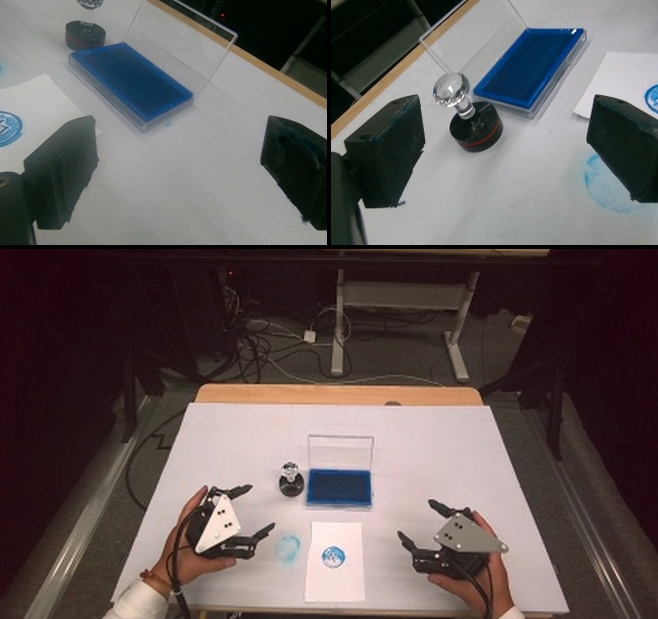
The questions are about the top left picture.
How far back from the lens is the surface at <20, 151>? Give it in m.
0.179 m
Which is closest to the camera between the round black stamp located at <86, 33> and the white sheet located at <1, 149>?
The white sheet
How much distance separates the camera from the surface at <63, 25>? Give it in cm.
33.8 cm
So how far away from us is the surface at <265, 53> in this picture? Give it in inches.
64.8 in
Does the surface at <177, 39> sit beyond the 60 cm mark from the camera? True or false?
False
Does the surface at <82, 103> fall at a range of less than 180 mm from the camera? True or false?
False
